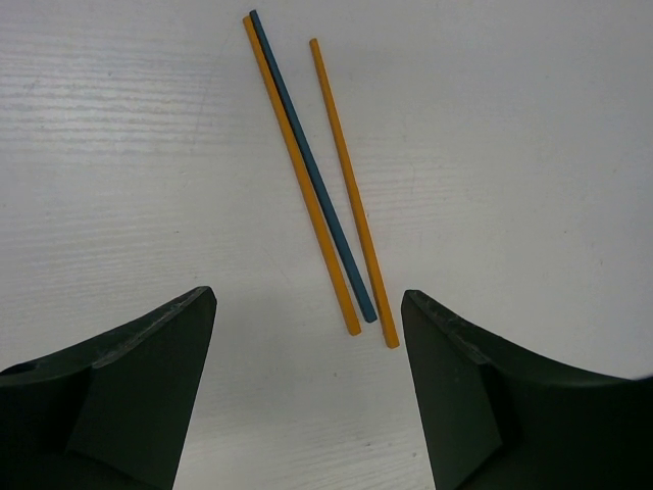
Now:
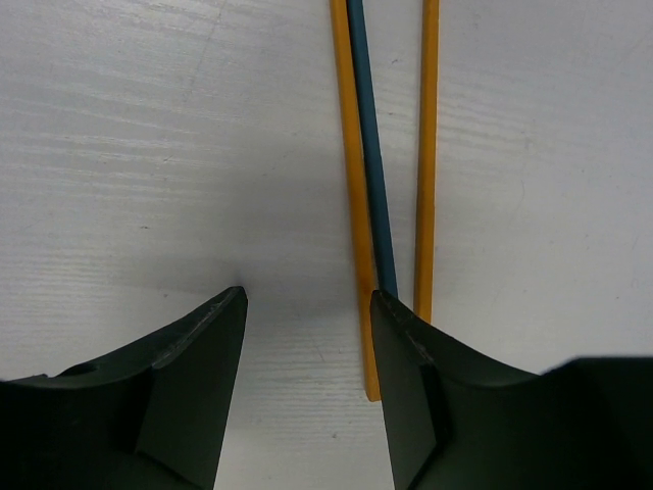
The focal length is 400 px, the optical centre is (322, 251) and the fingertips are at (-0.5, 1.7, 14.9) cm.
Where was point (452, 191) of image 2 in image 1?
[367, 176]
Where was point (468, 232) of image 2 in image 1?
[385, 198]
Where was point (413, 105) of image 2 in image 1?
[326, 129]
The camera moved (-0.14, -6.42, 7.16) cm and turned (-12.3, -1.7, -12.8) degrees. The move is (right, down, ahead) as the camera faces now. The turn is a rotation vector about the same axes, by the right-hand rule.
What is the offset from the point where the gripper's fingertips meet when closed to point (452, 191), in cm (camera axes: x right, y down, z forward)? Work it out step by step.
In image 1: (367, 176)
Lens distortion: small
With the camera's turn undone = (367, 176) rotated by (12.3, 1.7, 12.8) degrees = (409, 97)
Shift in y = 97 - 191 = -94 px
Pixels from centre = 97 - 251 = -154 px
Depth = (focal length * move down - pixels from centre * move ahead) / shift = (400 * (-6.42) - (-154) * 7.16) / (-94) = (-2568 - (-1102.64)) / (-94) = -1465.36 / (-94) = 15.6 cm
Right of the camera = (x - centre x) * depth / focal length = (452 - 322) * 15.6 / 400 = 5.1 cm
Down from the camera = (y - centre y) * depth / focal length = (191 - 251) * 15.6 / 400 = -2.3 cm
Offset = (right, down, depth) - fingertips = (5.1, -2.3, 15.6) - (-0.5, 1.7, 14.9) = (5.6, -4.0, 0.7) cm
Is that point where the fingertips would close? no
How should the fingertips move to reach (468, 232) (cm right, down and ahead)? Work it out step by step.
In image 1: (385, 198)
Lens distortion: small
With the camera's turn undone = (385, 198) rotated by (12.3, 1.7, 12.8) degrees = (421, 125)
Shift in y = 125 - 232 = -107 px
Pixels from centre = 125 - 251 = -126 px
Depth = (focal length * move down - pixels from centre * move ahead) / shift = (400 * (-6.42) - (-126) * 7.16) / (-107) = (-2568 - (-902.16)) / (-107) = -1665.84 / (-107) = 15.6 cm
Right of the camera = (x - centre x) * depth / focal length = (468 - 322) * 15.6 / 400 = 5.7 cm
Down from the camera = (y - centre y) * depth / focal length = (232 - 251) * 15.6 / 400 = -0.7 cm
Offset = (right, down, depth) - fingertips = (5.7, -0.7, 15.6) - (-0.5, 1.7, 14.9) = (6.2, -2.4, 0.7) cm
Is that point where the fingertips would close? no
